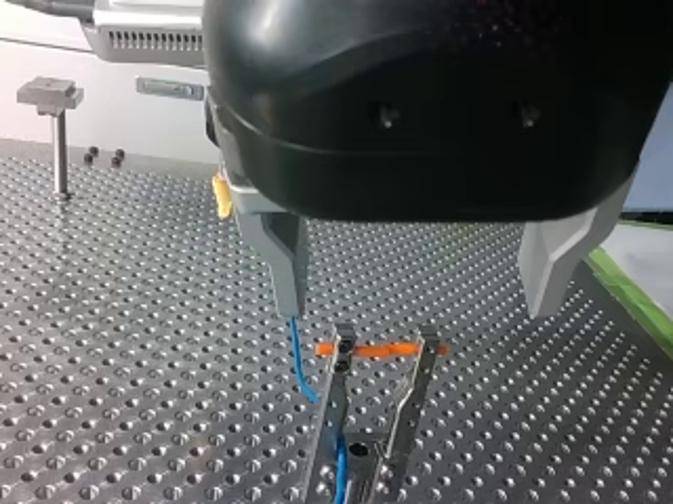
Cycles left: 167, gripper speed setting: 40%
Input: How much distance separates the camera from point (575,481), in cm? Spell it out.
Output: Thirty-eight centimetres
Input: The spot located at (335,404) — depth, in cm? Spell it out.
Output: Nineteen centimetres
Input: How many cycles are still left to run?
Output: There are 167 cycles left.
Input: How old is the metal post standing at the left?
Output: Can't tell from a photo.
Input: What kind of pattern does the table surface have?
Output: It's covered in a regular grid of small round holes.
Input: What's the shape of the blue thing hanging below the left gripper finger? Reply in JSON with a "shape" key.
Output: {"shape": "thin, slightly curved strand"}
